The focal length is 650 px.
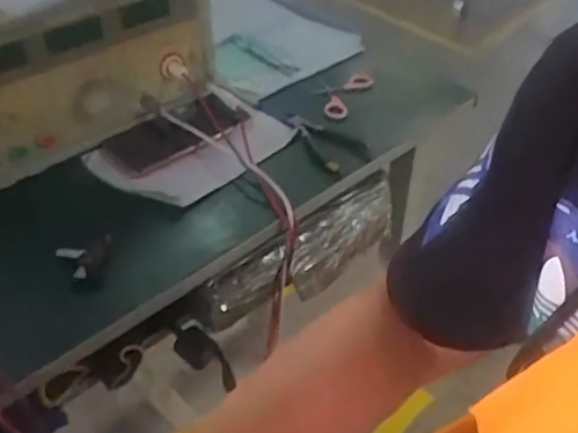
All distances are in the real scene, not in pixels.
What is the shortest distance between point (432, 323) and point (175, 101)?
592 millimetres

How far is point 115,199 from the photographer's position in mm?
678

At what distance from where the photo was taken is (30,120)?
717mm

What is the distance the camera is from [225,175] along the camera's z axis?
732 millimetres

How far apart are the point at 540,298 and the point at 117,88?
1.997ft

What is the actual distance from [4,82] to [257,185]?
0.28 metres

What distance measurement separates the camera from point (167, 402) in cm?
124.7

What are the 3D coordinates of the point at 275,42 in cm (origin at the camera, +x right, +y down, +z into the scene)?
(-2.1, -27.0, 100.1)

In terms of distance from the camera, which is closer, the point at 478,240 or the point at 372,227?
the point at 478,240

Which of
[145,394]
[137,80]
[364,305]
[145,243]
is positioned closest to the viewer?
[364,305]

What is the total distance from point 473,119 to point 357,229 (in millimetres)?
239

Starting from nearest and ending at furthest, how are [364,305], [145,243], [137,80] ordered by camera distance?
[364,305] → [145,243] → [137,80]

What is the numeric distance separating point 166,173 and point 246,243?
13.0cm

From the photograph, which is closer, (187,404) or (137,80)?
(137,80)

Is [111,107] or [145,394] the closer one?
[111,107]

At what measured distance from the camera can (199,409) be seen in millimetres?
1252

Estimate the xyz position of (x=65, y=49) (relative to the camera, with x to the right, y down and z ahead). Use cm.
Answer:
(-25.7, -19.3, 75.5)

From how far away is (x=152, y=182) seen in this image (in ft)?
2.30

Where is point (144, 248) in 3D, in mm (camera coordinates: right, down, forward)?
(-143, 32, 645)

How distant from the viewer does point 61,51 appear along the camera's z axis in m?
0.75

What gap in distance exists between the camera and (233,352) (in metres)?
1.51

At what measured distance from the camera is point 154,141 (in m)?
0.79

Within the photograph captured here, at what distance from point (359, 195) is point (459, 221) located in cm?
53.3
